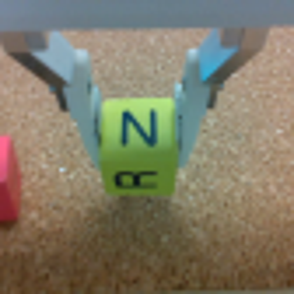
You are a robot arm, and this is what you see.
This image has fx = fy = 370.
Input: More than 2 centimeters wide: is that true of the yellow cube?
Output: yep
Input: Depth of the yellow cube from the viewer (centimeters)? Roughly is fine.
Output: 19 centimeters
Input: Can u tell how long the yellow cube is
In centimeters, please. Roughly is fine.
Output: 6 centimeters
